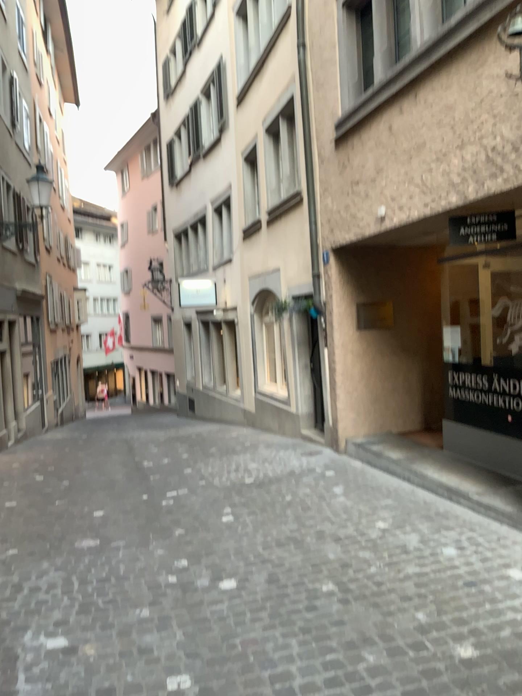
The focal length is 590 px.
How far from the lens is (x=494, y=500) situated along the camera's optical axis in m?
4.72

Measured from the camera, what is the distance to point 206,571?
3.87m

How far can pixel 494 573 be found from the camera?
137 inches

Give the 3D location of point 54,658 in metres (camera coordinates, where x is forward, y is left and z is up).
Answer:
(2.85, 1.01, -1.52)

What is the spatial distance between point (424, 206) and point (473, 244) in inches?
20.3

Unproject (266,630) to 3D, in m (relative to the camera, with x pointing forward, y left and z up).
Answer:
(3.04, -0.02, -1.48)

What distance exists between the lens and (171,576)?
3.81 meters

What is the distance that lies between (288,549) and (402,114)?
144 inches

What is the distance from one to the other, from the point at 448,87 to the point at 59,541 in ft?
15.1

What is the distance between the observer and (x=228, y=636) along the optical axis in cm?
302

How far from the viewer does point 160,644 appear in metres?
2.96

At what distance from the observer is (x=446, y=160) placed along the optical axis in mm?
4586

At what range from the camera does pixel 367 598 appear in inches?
130

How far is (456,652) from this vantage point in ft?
8.84

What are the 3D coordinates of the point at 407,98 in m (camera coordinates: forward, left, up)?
(4.93, -1.23, 2.09)
